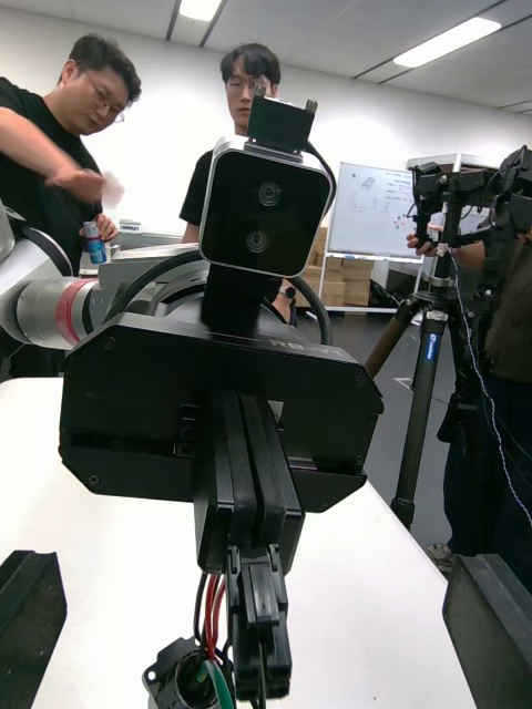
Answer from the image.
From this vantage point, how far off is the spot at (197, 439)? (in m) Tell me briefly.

The z-distance from the camera to the spot at (197, 439) is 0.158 metres.

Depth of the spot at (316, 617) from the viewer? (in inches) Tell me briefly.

The distance between the lens and the spot at (316, 617) is 20.0 inches.

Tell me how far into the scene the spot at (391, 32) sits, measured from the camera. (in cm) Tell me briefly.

The spot at (391, 32) appears at a camera distance of 400.0 centimetres.

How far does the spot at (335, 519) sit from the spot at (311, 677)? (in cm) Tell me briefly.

The spot at (311, 677) and the spot at (335, 519) sit about 25.9 centimetres from each other.

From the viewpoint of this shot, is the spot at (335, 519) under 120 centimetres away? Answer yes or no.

yes

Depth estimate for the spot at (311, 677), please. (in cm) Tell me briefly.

From the viewpoint of this photo, the spot at (311, 677) is 44.0 centimetres away.

